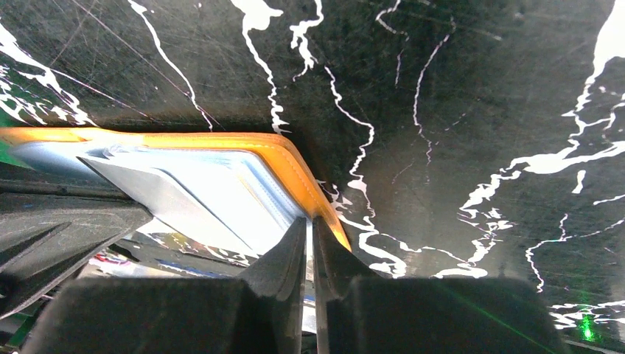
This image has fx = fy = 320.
Is the card holder at (291,164) set back farther from the camera than the spot at (384,99)?

Yes

How far back from the lens is the spot at (14,177)?

~5.6 inches

Say the depth of the spot at (578,234).

~4.2 inches

What distance is the spot at (346,56) from the camera at?

~2.7 inches

how far away is the spot at (46,216) from the camera in this shot

~5.4 inches

How far is the spot at (578,234) away from the card holder at (291,164)?

~3.9 inches

